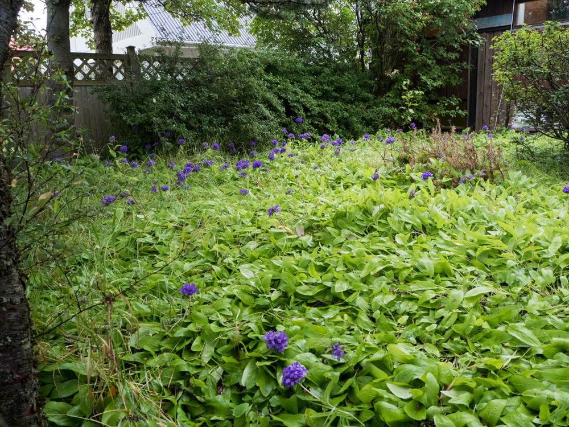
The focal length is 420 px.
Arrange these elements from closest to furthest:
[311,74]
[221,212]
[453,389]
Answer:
[453,389] → [221,212] → [311,74]

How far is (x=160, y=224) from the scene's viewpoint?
296cm

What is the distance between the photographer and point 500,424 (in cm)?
131

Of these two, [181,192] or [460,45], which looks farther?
[460,45]

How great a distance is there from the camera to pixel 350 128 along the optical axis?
7.51 meters

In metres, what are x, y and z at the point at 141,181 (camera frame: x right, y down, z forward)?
(-1.38, -0.31, 4.03)

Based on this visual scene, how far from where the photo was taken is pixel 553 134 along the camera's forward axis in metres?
4.80

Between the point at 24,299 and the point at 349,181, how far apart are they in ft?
9.44

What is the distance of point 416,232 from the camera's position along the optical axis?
8.57ft

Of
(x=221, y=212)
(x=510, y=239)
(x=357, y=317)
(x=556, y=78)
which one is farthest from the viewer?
(x=556, y=78)

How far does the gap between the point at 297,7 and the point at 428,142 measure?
3.22 meters

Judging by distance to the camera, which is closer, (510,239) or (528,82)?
(510,239)

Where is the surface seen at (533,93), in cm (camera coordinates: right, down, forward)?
(282, -137, 472)

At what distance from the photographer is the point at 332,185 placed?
3.77 meters

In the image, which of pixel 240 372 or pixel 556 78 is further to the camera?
pixel 556 78

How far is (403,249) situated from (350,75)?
20.4 feet

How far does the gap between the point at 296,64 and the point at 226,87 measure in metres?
2.01

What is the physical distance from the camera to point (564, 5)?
834cm

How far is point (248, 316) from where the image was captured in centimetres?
185

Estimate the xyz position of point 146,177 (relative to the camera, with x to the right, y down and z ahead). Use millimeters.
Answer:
(-1400, -361, 4223)

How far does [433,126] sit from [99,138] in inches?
255

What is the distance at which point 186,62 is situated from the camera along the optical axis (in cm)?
612

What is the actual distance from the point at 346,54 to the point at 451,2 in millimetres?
2108
